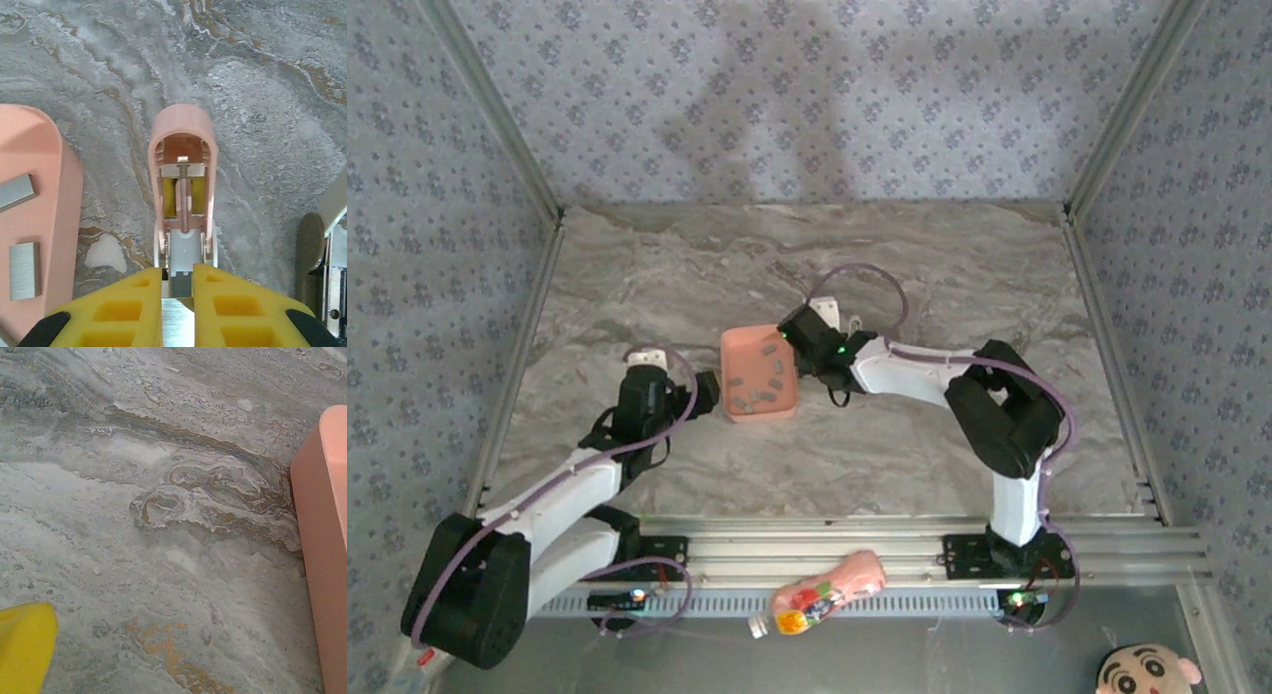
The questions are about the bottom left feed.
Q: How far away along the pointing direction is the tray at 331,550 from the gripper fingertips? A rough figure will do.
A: 5 cm
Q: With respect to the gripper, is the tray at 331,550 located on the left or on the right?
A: right
